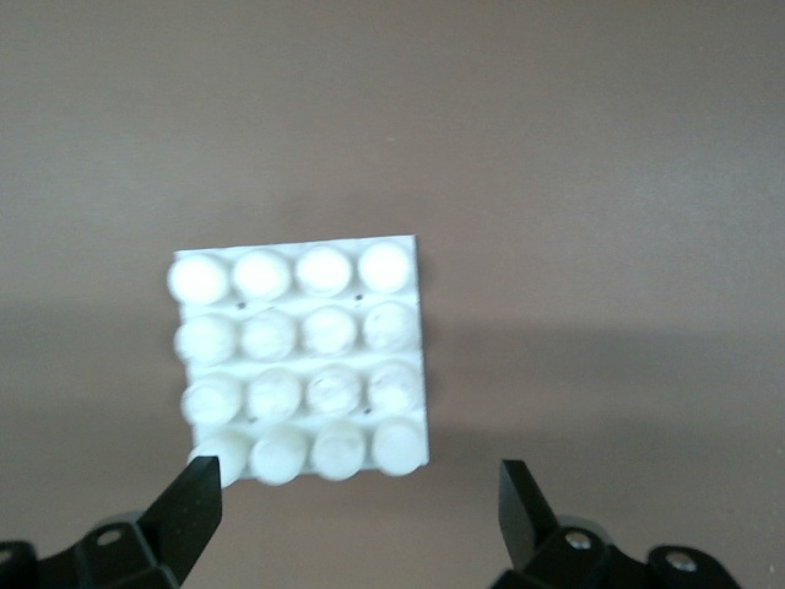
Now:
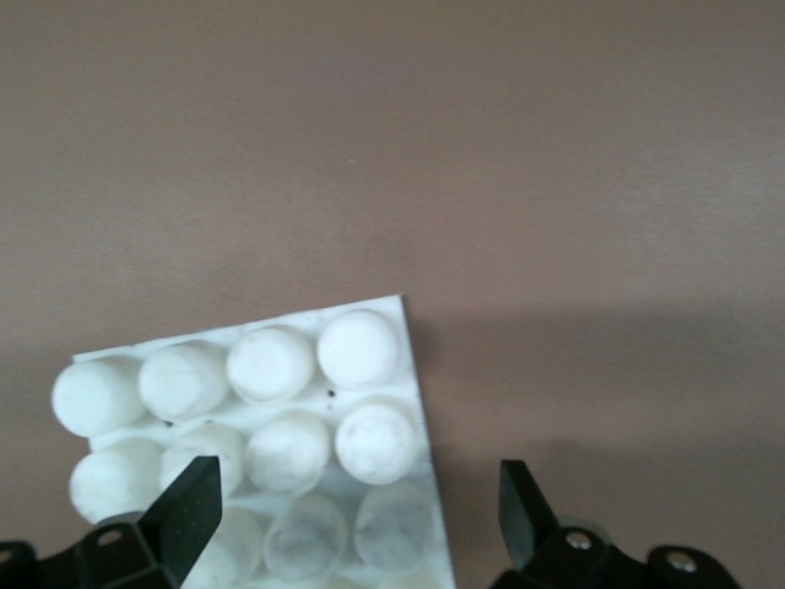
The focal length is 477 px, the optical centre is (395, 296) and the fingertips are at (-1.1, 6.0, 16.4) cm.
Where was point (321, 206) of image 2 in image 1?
[366, 167]
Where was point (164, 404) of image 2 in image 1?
[249, 288]
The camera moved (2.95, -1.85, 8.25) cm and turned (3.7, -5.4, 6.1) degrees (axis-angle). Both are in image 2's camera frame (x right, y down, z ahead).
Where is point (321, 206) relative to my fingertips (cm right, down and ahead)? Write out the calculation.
In image 1: (366, 167)
Lens distortion: small
Corrected for the turn = (366, 167) rotated by (-3.7, 5.4, -6.1) degrees = (399, 201)
Parallax in x = 399 − 321 = 78 px
Pixels from centre = 399 − 395 = 4 px
Depth = (focal length × move right − pixels from centre × move ahead) ÷ parallax = (477 × 2.95 − 4 × 8.25) ÷ 78 = (1407.15 − 33) ÷ 78 = 1374.15 ÷ 78 = 17.6 cm
Right of the camera = (x − centre x) × depth ÷ focal length = (321 − 395) × 17.6 ÷ 477 = -2.7 cm
Down from the camera = (y − centre y) × depth ÷ focal length = (206 − 296) × 17.6 ÷ 477 = -3.3 cm
From the fingertips = (right, down, depth) − fingertips = (-2.7, -3.3, 17.6) − (-1.1, 6.0, 16.4) = (-1.6, -9.3, 1.2) cm
Between the fingers? no
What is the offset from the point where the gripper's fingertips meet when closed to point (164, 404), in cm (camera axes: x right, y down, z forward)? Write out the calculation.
In image 1: (249, 288)
Lens distortion: small
Corrected for the turn = (249, 288) rotated by (-3.7, 5.4, -6.1) degrees = (298, 331)
Parallax in x = 298 − 164 = 134 px
Pixels from centre = 298 − 395 = -97 px
Depth = (focal length × move right − pixels from centre × move ahead) ÷ parallax = (477 × 2.95 − (-97) × 8.25) ÷ 134 = (1407.15 − (-800.25)) ÷ 134 = 2207.4 ÷ 134 = 16.5 cm
Right of the camera = (x − centre x) × depth ÷ focal length = (164 − 395) × 16.5 ÷ 477 = -8.0 cm
Down from the camera = (y − centre y) × depth ÷ focal length = (404 − 296) × 16.5 ÷ 477 = 3.7 cm
From the fingertips = (right, down, depth) − fingertips = (-8.0, 3.7, 16.5) − (-1.1, 6.0, 16.4) = (-6.9, -2.3, 0.1) cm
Between the fingers? no
